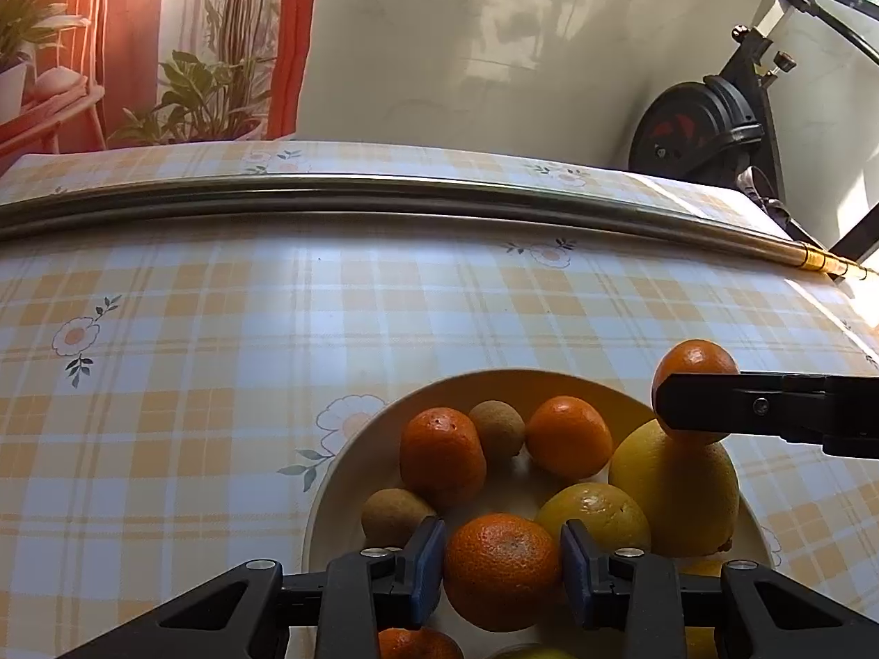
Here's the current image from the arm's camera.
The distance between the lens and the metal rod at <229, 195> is 29.5 centimetres.
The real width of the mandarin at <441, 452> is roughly 3.2 centimetres.
